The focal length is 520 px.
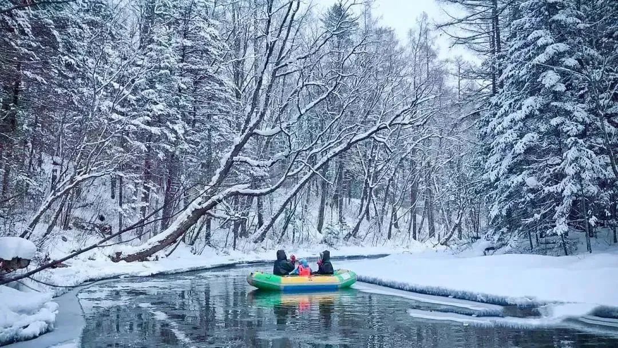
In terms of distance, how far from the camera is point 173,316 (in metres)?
11.6

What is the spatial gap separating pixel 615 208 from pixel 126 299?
51.2 feet

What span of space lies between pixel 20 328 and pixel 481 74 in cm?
1988

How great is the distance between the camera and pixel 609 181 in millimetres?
16328

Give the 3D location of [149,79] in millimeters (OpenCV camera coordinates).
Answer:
(-7986, -4729, 26172)

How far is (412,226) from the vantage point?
46.1 metres

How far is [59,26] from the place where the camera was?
72.3 feet

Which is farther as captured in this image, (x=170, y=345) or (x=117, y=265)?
(x=117, y=265)

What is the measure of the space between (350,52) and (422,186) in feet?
72.4

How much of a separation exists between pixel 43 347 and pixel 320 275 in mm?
9851

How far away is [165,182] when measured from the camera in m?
30.0

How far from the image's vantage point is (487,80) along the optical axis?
2297 cm

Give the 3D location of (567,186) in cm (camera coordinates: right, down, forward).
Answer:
(781, 39, 1584)

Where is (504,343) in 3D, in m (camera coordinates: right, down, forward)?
(3.28, 2.84, 8.79)

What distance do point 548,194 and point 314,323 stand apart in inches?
424

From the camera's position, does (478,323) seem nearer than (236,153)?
Yes

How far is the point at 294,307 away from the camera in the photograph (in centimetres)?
1334

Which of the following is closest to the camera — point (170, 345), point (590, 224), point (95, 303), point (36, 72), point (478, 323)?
point (170, 345)

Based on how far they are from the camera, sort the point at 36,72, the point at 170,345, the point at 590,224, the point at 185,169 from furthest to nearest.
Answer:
the point at 185,169, the point at 36,72, the point at 590,224, the point at 170,345

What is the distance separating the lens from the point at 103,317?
37.0 feet

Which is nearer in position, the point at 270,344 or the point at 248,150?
the point at 270,344

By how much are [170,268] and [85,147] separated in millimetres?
6287

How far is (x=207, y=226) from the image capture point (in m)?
29.4
